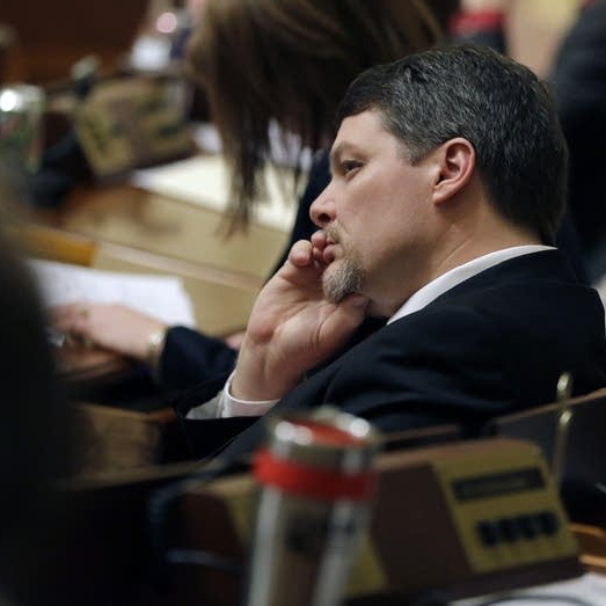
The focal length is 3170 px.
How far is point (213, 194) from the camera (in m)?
6.574
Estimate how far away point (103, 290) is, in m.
4.988
